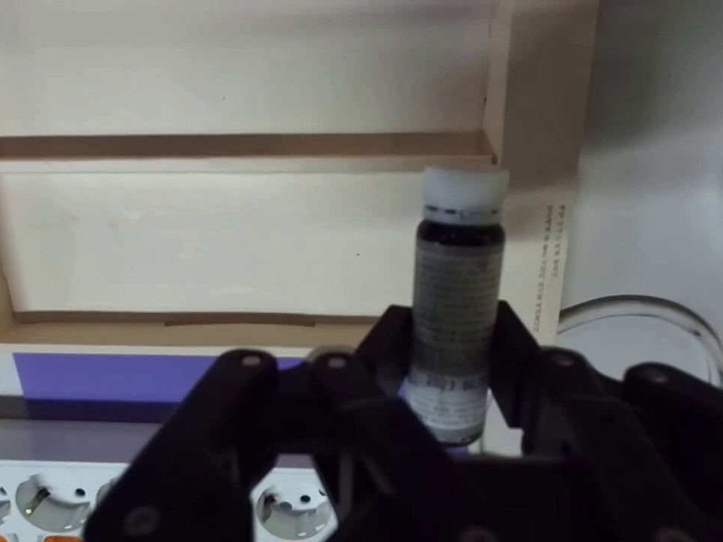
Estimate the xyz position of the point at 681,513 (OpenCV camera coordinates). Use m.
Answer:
(0.042, 0.032, 0.074)

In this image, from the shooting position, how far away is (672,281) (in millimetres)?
295

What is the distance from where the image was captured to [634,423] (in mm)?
98

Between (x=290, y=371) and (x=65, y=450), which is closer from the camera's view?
(x=290, y=371)

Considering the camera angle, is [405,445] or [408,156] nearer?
[405,445]

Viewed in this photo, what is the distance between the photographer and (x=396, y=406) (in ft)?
0.33

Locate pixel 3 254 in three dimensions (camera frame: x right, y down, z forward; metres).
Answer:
(-0.182, -0.009, 0.276)

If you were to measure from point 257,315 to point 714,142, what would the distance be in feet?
0.79

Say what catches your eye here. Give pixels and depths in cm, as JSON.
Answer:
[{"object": "small dark vial", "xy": [459, 301], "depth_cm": 15.2}]

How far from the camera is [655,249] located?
289 millimetres

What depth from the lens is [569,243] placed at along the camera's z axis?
0.942 ft

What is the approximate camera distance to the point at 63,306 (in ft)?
0.94

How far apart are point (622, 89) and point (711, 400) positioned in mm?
193

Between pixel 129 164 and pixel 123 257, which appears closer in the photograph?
pixel 129 164

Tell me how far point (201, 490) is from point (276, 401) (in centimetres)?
2.8

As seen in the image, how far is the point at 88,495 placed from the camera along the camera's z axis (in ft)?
0.96

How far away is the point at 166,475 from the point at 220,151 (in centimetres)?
20.2

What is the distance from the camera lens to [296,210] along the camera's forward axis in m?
0.27
